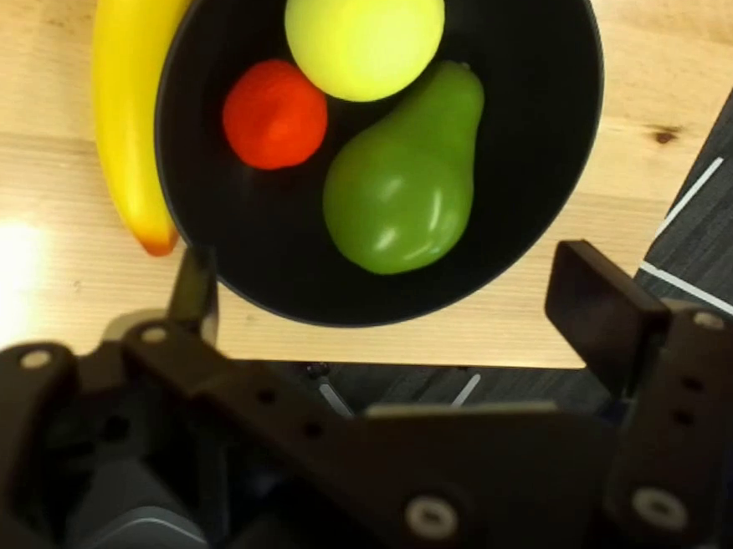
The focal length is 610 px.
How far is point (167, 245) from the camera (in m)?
0.298
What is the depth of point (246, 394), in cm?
9.0
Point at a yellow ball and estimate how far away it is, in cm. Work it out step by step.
Location: (366, 8)
Edges: (285, 24), (443, 24)
Span in pixels = 443 - 285 = 158 px
Actual span: about 6.1 cm
Depth = focal length * actual span / span in pixels = 610 * 6.1 / 158 = 23.6 cm
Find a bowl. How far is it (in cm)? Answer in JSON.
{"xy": [522, 32], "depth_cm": 26.3}
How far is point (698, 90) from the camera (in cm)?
34.0
